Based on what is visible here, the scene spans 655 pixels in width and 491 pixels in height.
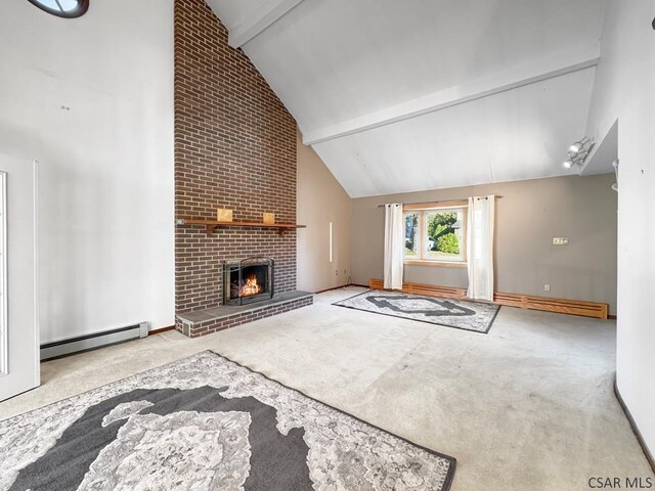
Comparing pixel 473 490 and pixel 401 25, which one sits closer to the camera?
pixel 473 490

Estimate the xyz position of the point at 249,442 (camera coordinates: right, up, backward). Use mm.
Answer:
(-466, -1173, -1655)

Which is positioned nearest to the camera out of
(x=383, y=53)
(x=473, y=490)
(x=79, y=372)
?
(x=473, y=490)

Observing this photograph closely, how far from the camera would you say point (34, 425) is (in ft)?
5.83

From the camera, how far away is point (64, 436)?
1680mm

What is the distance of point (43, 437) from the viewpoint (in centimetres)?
167

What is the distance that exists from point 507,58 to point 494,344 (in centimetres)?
343

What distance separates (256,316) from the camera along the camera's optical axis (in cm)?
407

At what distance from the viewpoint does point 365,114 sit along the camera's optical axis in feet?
15.7

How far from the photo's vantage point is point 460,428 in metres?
1.82

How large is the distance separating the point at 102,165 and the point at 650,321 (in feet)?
15.6

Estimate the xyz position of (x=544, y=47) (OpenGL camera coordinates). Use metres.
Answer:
(2.47, 2.25, -3.15)

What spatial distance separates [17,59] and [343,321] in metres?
4.47

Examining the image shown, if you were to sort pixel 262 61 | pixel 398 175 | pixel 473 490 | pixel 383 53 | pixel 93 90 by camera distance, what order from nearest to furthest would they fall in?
1. pixel 473 490
2. pixel 93 90
3. pixel 383 53
4. pixel 262 61
5. pixel 398 175

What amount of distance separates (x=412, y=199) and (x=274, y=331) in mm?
4249

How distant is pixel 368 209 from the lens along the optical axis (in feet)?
22.6

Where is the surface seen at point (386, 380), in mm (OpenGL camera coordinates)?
(516, -1179, -2436)

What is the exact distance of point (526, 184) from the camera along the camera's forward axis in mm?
5047

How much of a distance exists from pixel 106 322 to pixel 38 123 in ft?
6.93

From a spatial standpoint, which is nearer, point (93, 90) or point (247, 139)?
point (93, 90)

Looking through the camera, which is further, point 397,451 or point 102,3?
point 102,3

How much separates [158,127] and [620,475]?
16.3 feet

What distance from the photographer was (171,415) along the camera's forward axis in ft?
6.18
